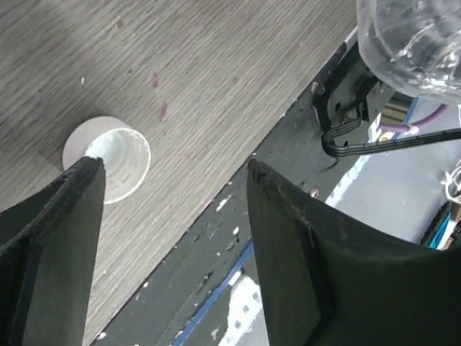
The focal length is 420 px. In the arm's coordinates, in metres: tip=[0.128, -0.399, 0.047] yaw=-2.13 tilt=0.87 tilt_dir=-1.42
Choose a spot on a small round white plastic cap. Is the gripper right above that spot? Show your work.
Small round white plastic cap: pixel (108, 139)
Going straight down, the gripper lands at: (137, 150)
Error right in the image ≈ -0.009 m
Error up in the image ≈ 0.005 m
Image right, in the arm's axes = (cos(yaw), sin(yaw)) = (cos(-2.13), sin(-2.13)) = (-0.531, -0.848)
Image up, in the arm's axes = (-sin(yaw), cos(yaw)) = (0.848, -0.531)
Move = error right × image right + error up × image up = -0.009 × (-0.531, -0.848) + 0.005 × (0.848, -0.531) = (0.009, 0.005) m
New position = tip + move = (0.128, -0.399) + (0.009, 0.005) = (0.137, -0.394) m
Length of the move = √(0.009² + 0.005²) = 0.010 m
Lined up (within 0.02 m)? 0.010 < 0.02, so yes
